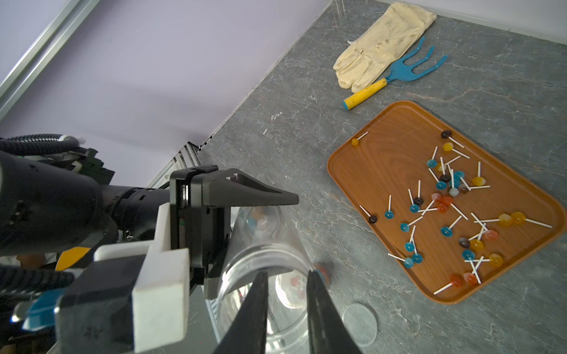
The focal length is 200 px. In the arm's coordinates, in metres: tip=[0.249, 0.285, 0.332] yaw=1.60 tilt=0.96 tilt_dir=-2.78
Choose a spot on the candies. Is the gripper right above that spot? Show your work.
Candies: at (445, 199)
Spot straight below the gripper: (360, 272)
Gap right in the image ≈ 0.152 m
Gap up in the image ≈ 0.106 m
Image right, in the arm's axes = (cos(yaw), sin(yaw)) = (cos(1.60), sin(1.60)) = (-0.029, 1.000)
Image up, in the arm's axes = (-sin(yaw), cos(yaw)) = (-1.000, -0.029)
Move = gap right × image right + gap up × image up = 0.152 × (-0.029, 1.000) + 0.106 × (-1.000, -0.029) = (-0.110, 0.149) m
Goal = tip + move = (0.249, 0.285) + (-0.110, 0.149) = (0.139, 0.434) m
Distance to move = √((-0.110)² + 0.149²) = 0.185 m
Lined up (within 0.02 m)? 0.185 ≥ 0.02, so no
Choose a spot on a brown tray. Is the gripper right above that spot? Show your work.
Brown tray: at (384, 146)
Spot straight below the gripper: (360, 272)
Gap right in the image ≈ 0.080 m
Gap up in the image ≈ 0.225 m
Image right, in the arm's axes = (cos(yaw), sin(yaw)) = (cos(1.60), sin(1.60)) = (-0.029, 1.000)
Image up, in the arm's axes = (-sin(yaw), cos(yaw)) = (-1.000, -0.029)
Move = gap right × image right + gap up × image up = 0.080 × (-0.029, 1.000) + 0.225 × (-1.000, -0.029) = (-0.227, 0.073) m
Goal = tip + move = (0.249, 0.285) + (-0.227, 0.073) = (0.022, 0.358) m
Distance to move = √((-0.227)² + 0.073²) = 0.238 m
Lined up (within 0.02 m)? 0.238 ≥ 0.02, so no
